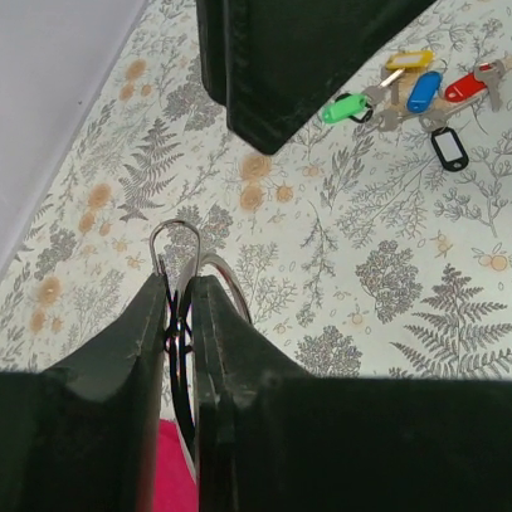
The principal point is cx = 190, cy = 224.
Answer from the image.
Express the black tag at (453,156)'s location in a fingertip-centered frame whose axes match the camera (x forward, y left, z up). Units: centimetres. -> (29.3, -24.5, 7.9)
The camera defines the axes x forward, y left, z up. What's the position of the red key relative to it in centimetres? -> (46.2, -26.5, 13.0)
